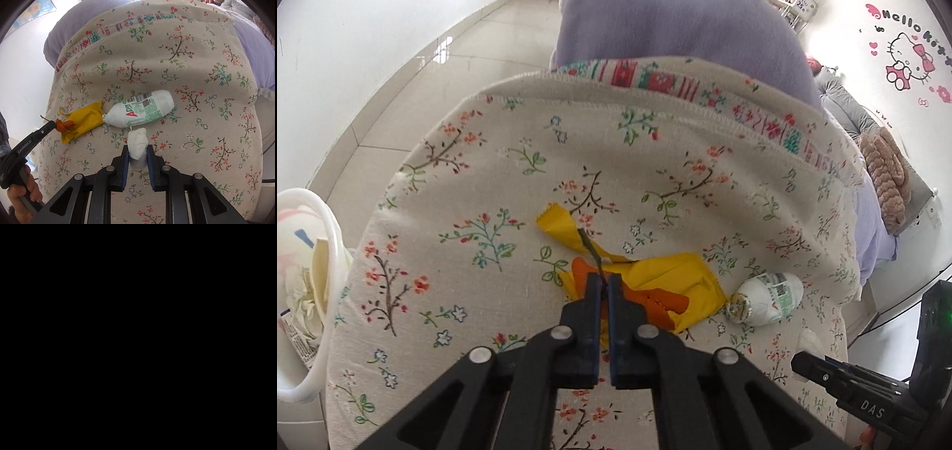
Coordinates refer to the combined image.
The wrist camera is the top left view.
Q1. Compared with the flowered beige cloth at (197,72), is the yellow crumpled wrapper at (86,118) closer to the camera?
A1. No.

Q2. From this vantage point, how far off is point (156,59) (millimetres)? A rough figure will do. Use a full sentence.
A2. Along the camera's viewing axis, point (156,59) is 138 mm out.

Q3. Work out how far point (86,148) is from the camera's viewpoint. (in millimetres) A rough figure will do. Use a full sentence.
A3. From where the picture was taken, point (86,148) is about 183 mm away.

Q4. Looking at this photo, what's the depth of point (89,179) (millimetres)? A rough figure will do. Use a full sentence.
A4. Judging by eye, point (89,179) is 66 mm from the camera.

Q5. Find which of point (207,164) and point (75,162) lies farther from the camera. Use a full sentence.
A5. Between point (207,164) and point (75,162), the greater distance from the camera belongs to point (75,162).

